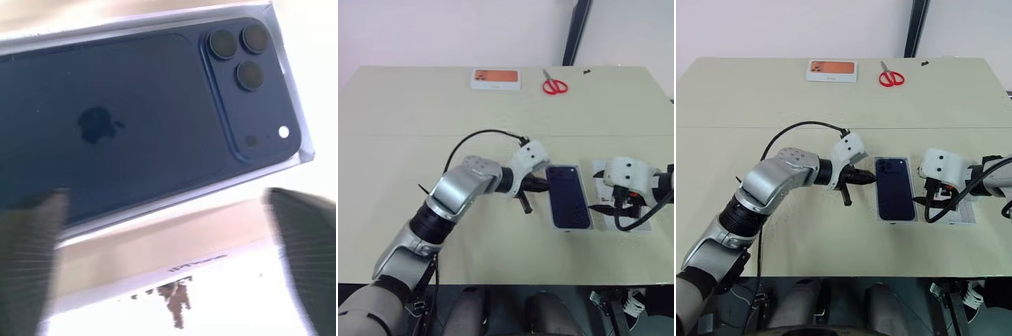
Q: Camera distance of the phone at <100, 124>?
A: 14.8 centimeters from the camera.
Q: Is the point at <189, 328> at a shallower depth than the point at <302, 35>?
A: yes
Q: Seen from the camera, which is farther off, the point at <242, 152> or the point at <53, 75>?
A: My answer is the point at <242, 152>.
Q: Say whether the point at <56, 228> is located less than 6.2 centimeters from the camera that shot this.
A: no
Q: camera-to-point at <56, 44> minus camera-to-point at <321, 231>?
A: Approximately 7.4 centimeters.
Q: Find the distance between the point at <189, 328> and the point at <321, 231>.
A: Somewhere around 11.9 centimeters.
